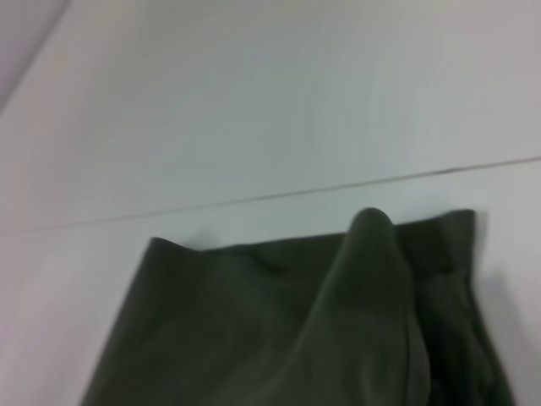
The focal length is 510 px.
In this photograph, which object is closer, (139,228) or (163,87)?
(139,228)

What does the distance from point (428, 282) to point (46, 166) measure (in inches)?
19.62

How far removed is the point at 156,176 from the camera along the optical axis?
0.491 metres

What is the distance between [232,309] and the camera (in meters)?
0.347

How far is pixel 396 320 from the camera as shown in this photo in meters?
0.264

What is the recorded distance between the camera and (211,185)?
441 millimetres

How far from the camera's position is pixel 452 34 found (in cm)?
40.2

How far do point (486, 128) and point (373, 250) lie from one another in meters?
0.125

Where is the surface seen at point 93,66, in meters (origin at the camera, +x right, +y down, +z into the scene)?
(-0.256, -0.195, 0.726)

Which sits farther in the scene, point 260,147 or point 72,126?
point 72,126

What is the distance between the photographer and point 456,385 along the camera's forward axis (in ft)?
0.820

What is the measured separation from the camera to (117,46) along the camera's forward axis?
0.723 meters

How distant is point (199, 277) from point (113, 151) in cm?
24.6

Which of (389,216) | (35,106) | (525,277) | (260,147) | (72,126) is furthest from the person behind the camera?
(35,106)

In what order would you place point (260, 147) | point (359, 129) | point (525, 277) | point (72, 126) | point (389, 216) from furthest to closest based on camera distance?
point (72, 126), point (260, 147), point (359, 129), point (389, 216), point (525, 277)

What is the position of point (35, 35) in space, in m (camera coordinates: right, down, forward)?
(-0.405, -0.287, 0.874)

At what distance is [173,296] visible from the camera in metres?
0.371

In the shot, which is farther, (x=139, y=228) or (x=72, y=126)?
(x=72, y=126)

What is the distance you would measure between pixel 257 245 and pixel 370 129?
12.2 centimetres

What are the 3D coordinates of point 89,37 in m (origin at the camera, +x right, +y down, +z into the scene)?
(-0.289, -0.260, 0.803)

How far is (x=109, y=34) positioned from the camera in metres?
0.766

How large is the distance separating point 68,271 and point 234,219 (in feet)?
0.580

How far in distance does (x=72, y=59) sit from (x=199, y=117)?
1.238 feet
